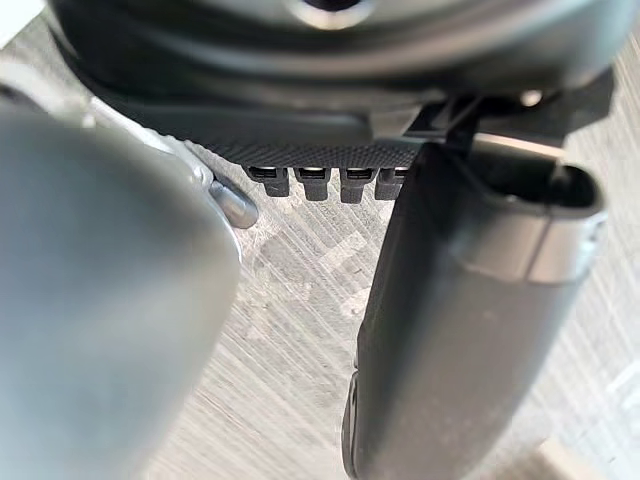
The spot at (465, 439) sits 0.060 metres from the camera.
The spot at (272, 314) has a depth from the camera of 0.674 metres.
The spot at (182, 134) has a depth from the camera of 0.062 metres.
The distance between the lens and the spot at (231, 133) is 0.058 metres.
The real-world distance between the spot at (182, 134) and the spot at (266, 419) is approximately 0.821 metres.
Between the spot at (323, 458) and the spot at (319, 279), the nearer to the camera turns out to be the spot at (319, 279).
